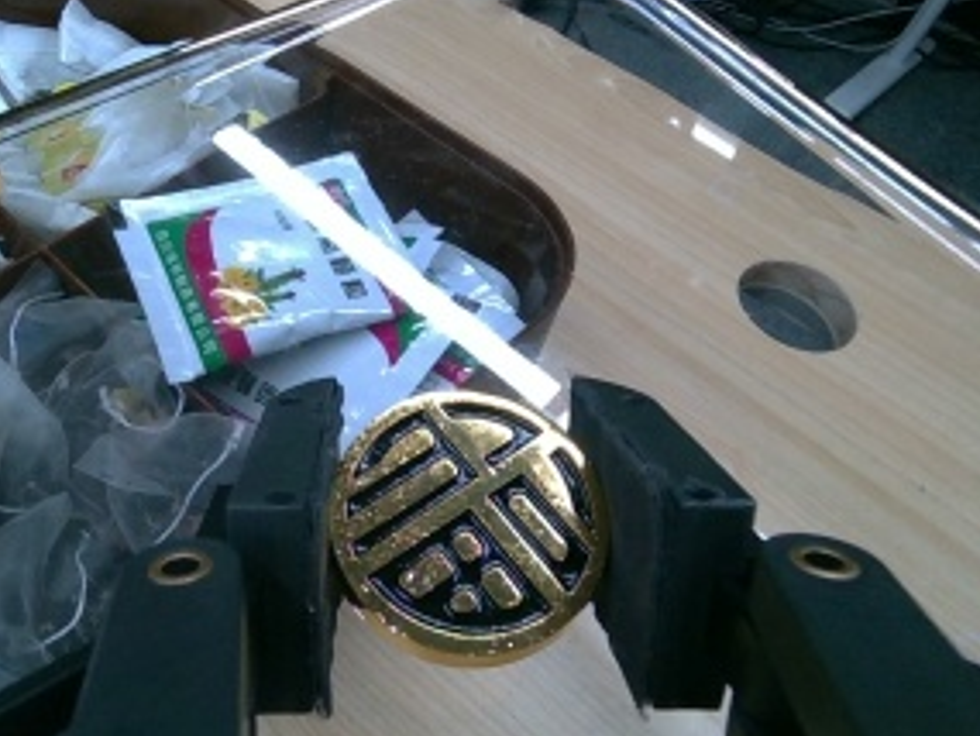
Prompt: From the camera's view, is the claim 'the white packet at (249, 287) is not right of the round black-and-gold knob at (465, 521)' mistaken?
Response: No

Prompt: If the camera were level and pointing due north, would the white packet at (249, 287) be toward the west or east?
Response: West

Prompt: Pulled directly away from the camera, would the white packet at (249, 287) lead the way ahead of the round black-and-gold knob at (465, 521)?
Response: Yes

